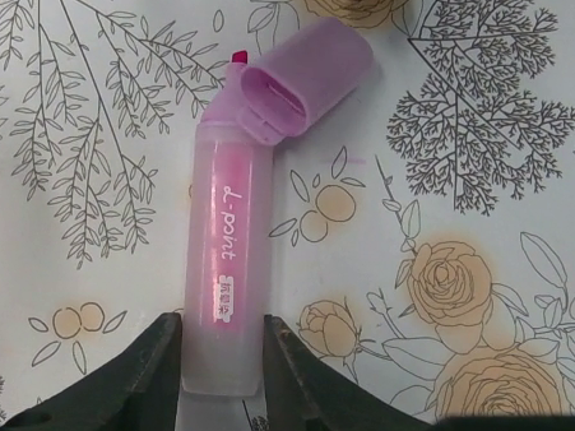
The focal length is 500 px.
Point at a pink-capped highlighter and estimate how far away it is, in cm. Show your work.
Position in the image: (270, 101)
Opposite edges: (183, 385), (308, 27)
Size in pixels = √((308 − 183)² + (385 − 27)²) = 379 px
Physical size ≈ 11.1 cm
Distance = focal length × physical size ÷ size in pixels = 500 × 11.1 ÷ 379 = 14.6 cm
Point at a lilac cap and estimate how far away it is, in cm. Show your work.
Position in the image: (296, 82)
Opposite edges: (273, 48), (326, 111)
Size in pixels = √((326 − 273)² + (111 − 48)²) = 82 px
Physical size ≈ 2.2 cm
Distance = focal length × physical size ÷ size in pixels = 500 × 2.2 ÷ 82 = 13.4 cm
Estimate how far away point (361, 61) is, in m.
0.150
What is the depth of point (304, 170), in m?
0.158
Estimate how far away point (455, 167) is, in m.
0.156
